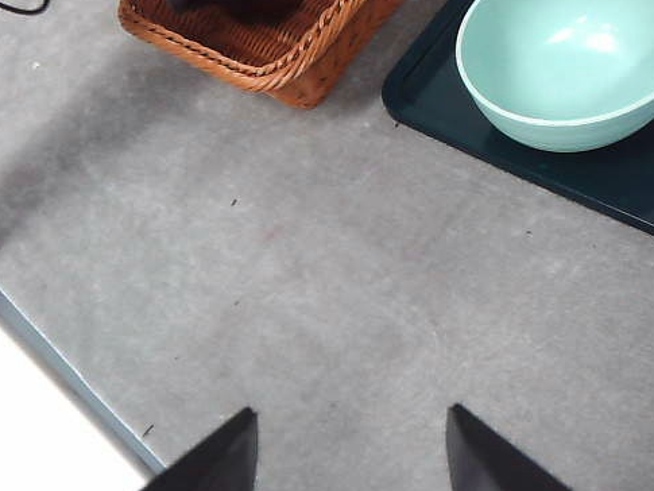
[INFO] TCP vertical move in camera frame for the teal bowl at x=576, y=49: up
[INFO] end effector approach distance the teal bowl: 29 cm
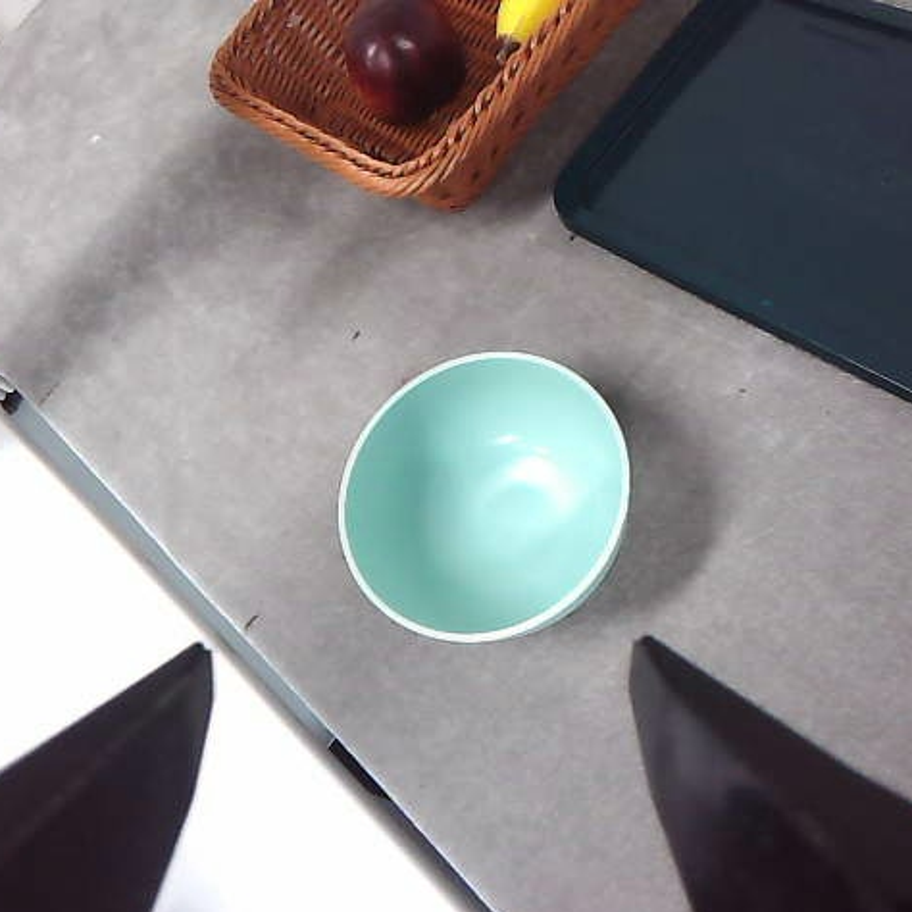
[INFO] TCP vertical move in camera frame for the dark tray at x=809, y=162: up
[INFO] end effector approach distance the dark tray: 31 cm
